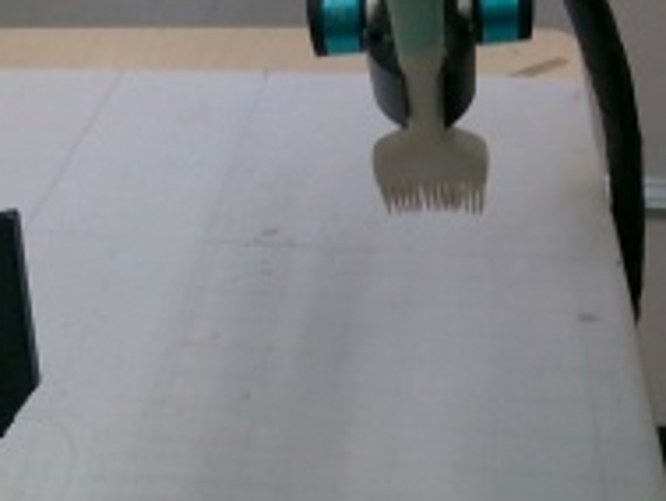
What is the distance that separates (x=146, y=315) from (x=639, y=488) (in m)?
0.27

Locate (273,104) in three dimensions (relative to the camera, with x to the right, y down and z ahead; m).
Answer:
(-0.046, -0.112, 0.577)

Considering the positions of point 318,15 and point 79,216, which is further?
point 79,216

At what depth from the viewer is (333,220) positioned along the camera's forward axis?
0.48 m

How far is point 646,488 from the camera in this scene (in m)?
0.35

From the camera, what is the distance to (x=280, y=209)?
19.45 inches

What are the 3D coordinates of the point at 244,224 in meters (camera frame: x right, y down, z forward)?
(-0.056, -0.017, 0.487)

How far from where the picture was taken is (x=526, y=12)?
7.18 inches

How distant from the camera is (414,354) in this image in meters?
0.41

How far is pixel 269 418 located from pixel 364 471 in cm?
5.5

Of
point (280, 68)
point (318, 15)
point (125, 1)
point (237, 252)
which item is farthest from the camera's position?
point (125, 1)

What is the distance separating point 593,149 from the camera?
1.690ft

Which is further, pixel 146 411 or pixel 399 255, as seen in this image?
pixel 399 255

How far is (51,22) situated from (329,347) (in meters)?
1.86

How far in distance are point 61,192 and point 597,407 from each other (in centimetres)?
36.4

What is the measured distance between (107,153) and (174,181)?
2.53 inches

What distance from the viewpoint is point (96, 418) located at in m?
0.39

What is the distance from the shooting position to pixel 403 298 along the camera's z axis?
1.429 ft

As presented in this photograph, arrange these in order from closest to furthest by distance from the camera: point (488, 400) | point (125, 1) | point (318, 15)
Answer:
point (318, 15) < point (488, 400) < point (125, 1)

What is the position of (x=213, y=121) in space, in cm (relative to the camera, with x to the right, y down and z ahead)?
(-9.0, -9.7, 56.7)

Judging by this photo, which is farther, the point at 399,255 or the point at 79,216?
the point at 79,216

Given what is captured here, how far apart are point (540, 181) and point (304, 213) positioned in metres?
0.15

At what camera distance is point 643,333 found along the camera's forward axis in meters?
1.17
